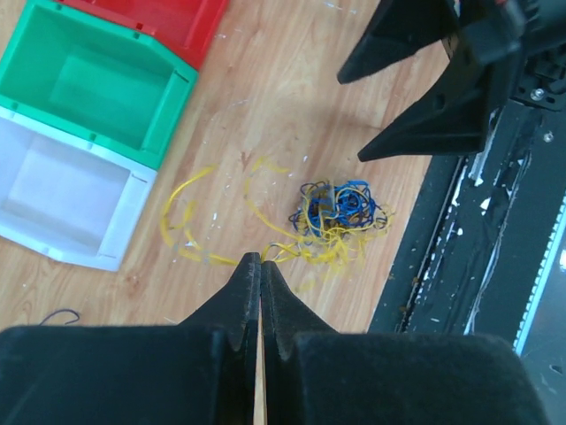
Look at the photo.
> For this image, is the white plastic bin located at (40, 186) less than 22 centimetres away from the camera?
No.
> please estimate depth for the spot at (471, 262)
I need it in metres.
0.447 metres.
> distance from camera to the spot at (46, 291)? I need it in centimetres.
43.5 centimetres.
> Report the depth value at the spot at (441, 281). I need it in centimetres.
44.6 centimetres.
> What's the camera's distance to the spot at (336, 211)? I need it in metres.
0.385 metres.
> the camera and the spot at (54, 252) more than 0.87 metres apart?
No.
